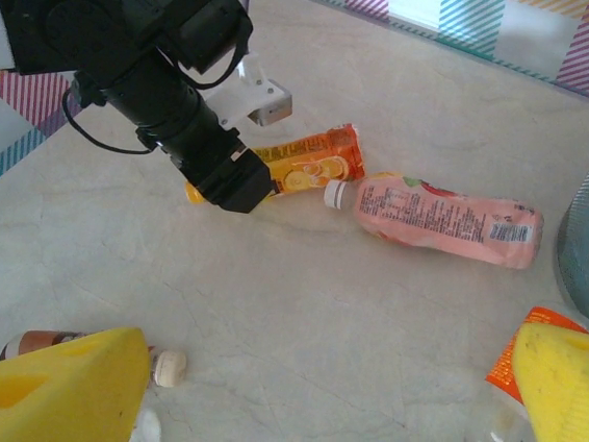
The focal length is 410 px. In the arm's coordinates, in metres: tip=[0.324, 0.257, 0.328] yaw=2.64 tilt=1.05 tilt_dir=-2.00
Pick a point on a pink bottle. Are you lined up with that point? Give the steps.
Pink bottle: at (443, 218)
Spot straight below the gripper: (373, 431)
Error right in the image: about 0.080 m
Error up in the image: about 0.169 m
Image right, in the arm's axes = (cos(yaw), sin(yaw)) = (cos(2.64), sin(2.64)) = (-0.877, 0.481)
Image up, in the arm's axes = (-sin(yaw), cos(yaw)) = (-0.481, -0.877)
Move = error right * image right + error up * image up = 0.080 * (-0.877, 0.481) + 0.169 * (-0.481, -0.877) = (-0.151, -0.110) m
Goal = tip + move = (0.324, 0.257) + (-0.151, -0.110) = (0.173, 0.147) m
Length of the move = sqrt((-0.151)^2 + (-0.110)^2) = 0.187 m
Lined up (within 0.02 m)? 0.187 >= 0.02, so no
